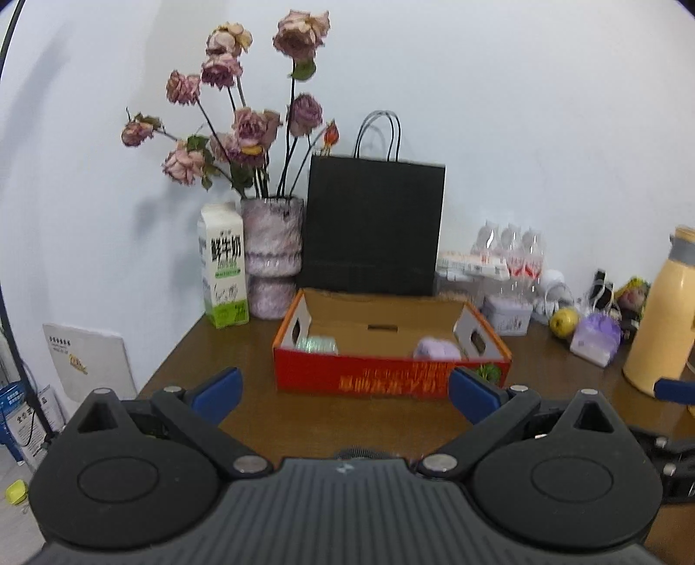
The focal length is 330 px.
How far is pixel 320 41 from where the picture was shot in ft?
1.083

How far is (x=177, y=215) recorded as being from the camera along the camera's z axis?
684mm

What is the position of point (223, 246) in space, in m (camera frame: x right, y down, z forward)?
(-0.219, -0.077, 0.551)

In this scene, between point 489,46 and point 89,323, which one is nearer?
point 489,46

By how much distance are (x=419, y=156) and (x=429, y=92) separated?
15.5 centimetres

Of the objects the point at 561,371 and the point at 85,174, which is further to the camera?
the point at 85,174

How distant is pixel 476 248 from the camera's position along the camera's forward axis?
0.713 meters

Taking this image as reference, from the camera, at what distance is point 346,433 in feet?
1.182

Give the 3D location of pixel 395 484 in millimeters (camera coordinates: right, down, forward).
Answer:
(10, 37, 53)

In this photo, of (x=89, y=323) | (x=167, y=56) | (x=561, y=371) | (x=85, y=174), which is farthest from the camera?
(x=89, y=323)

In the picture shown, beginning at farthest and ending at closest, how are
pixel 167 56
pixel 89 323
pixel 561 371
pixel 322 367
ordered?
pixel 89 323 → pixel 167 56 → pixel 561 371 → pixel 322 367

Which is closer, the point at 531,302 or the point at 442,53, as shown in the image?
the point at 442,53

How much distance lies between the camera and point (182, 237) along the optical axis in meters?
0.702

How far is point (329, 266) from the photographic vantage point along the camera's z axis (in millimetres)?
615

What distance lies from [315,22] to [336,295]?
1.542 ft

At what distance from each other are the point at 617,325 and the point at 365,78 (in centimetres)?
79.4

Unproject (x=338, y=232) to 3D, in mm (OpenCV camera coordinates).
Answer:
(-13, -106, 597)

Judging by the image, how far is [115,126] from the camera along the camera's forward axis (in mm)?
598

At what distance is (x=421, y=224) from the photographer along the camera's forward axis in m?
0.582

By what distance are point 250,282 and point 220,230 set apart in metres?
0.141

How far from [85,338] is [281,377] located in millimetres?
831

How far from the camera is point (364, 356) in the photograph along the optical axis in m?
0.401

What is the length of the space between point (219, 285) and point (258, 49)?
0.533 metres
